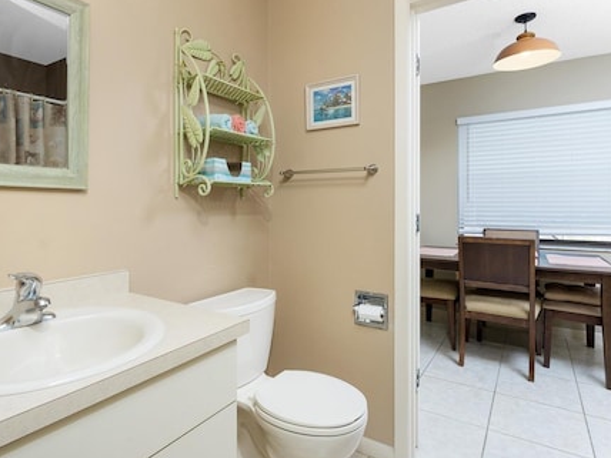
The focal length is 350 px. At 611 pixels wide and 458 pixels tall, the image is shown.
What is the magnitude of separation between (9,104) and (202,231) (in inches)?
32.1

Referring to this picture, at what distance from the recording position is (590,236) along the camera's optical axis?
10.8 feet

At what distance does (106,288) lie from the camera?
1.21 meters

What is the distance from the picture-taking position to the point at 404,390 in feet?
5.36

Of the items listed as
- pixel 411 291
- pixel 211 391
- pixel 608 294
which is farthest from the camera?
pixel 608 294

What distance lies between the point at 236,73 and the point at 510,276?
2256 mm

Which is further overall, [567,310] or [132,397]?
[567,310]

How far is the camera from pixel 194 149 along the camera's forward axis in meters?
1.47

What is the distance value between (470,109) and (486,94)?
0.62 ft

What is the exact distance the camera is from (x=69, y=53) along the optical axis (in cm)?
106

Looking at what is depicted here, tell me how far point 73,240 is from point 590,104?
13.3 ft

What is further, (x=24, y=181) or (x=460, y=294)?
(x=460, y=294)

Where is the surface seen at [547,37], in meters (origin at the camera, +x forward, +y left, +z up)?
(2.77, -1.93, 1.54)

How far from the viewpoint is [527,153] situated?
11.3ft

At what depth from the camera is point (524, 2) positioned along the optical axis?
2.24 m

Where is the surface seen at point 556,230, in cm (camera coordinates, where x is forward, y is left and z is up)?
(341, -235, 0)

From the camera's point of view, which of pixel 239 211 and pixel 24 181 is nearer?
pixel 24 181

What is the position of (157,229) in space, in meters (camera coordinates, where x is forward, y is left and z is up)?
(1.38, 0.59, 0.00)

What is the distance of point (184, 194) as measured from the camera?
1499mm

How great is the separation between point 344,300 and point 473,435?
0.97 m

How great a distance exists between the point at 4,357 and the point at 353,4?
1.85 metres

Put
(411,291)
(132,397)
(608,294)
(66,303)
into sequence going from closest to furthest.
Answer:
(132,397)
(66,303)
(411,291)
(608,294)

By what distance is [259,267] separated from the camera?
1913 mm
